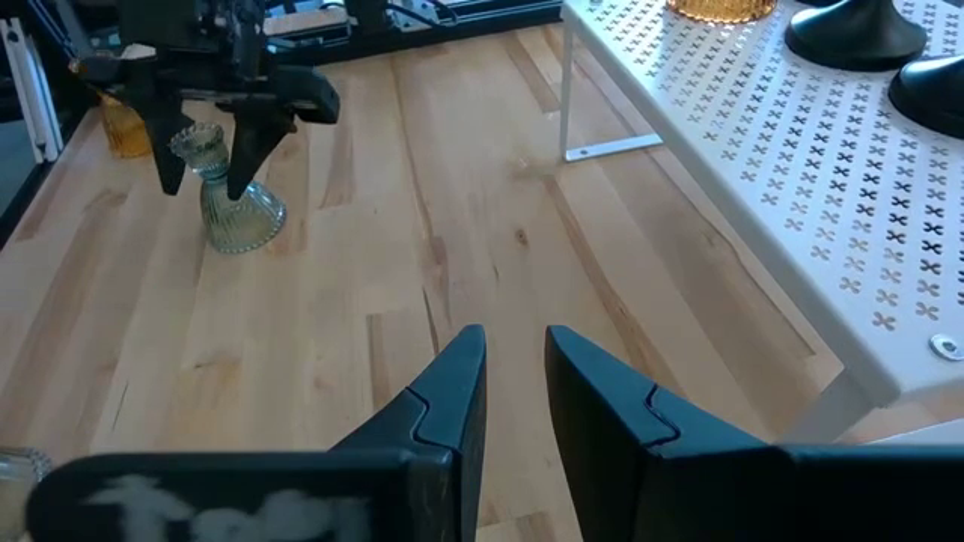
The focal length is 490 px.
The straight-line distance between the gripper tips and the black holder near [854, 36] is 29 cm.
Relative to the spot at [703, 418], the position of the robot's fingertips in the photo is higher.
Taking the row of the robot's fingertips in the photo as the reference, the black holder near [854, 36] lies above it.
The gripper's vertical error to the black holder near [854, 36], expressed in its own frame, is 8 cm up.
